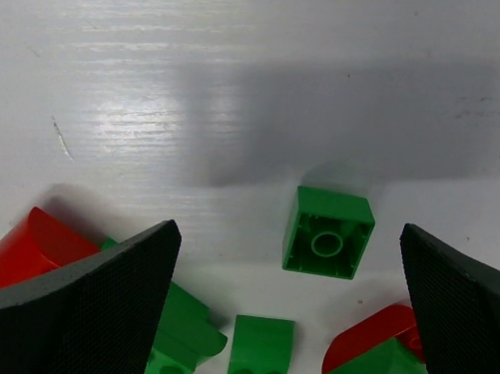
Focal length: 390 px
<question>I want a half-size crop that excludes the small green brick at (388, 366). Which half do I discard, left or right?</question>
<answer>Right</answer>
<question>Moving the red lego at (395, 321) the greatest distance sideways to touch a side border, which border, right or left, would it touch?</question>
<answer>Left</answer>
